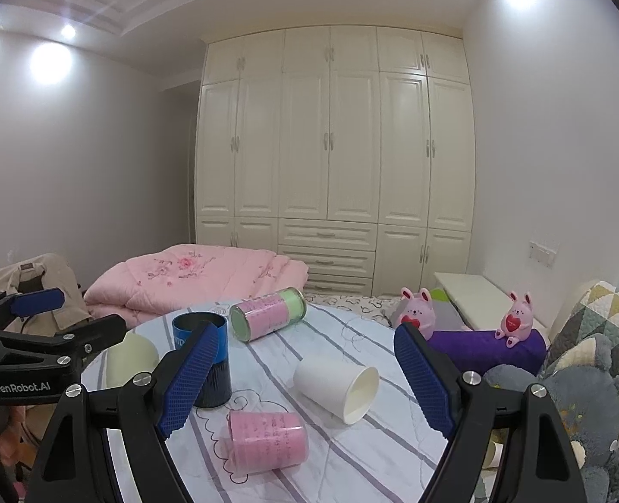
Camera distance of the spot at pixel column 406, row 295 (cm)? 71.0 centimetres, roughly.
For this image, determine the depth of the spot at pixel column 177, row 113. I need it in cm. About 305.6 centimetres.
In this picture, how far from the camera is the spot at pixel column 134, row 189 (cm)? Looks like 257.0 centimetres.
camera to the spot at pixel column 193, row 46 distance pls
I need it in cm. I'd say 202.7 centimetres.
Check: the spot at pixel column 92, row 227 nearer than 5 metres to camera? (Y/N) Y
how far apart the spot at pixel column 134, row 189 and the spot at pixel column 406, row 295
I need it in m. Somewhere around 3.089 metres.
